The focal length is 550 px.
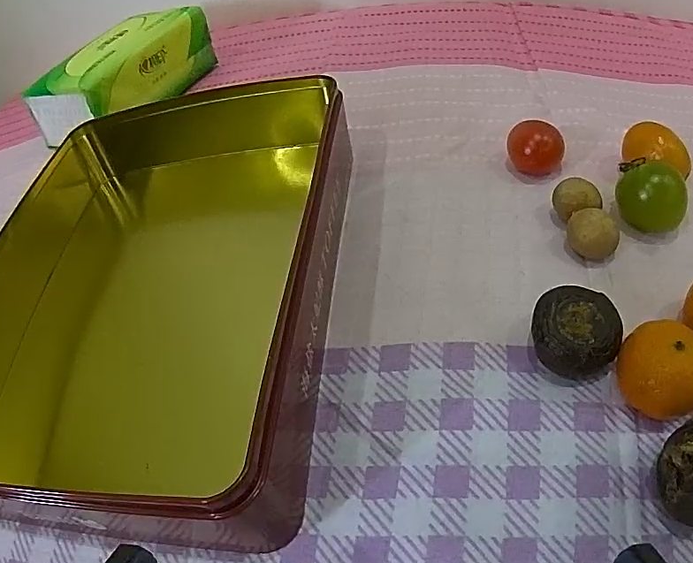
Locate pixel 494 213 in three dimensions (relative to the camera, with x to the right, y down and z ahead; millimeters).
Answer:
(73, -36, 266)

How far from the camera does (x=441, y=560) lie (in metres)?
0.16

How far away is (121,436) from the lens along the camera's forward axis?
0.21 metres

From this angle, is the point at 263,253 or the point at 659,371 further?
the point at 263,253

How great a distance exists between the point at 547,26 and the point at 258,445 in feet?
1.42

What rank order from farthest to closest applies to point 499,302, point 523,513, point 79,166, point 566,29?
point 566,29 > point 79,166 > point 499,302 > point 523,513

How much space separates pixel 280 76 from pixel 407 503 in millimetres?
344

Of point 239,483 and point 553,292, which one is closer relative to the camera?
point 239,483

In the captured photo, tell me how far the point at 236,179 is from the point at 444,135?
12.5 centimetres

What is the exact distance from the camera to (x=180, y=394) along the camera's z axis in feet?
0.73

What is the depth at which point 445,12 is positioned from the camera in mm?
453

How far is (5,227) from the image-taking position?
0.841 feet

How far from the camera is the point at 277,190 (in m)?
0.30

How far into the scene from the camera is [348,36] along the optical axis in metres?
0.45

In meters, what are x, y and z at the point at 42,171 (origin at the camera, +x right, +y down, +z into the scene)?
(-0.181, -0.074, 0.288)

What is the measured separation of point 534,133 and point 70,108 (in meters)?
0.32

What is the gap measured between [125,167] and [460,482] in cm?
28.9

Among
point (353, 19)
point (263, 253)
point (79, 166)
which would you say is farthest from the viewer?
point (353, 19)

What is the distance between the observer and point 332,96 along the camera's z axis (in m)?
0.27

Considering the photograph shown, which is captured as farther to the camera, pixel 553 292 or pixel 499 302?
pixel 499 302

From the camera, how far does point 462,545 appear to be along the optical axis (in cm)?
16.3

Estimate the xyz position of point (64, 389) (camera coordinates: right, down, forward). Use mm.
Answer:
(-138, 46, 237)

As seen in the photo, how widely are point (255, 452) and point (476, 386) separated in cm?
9.5
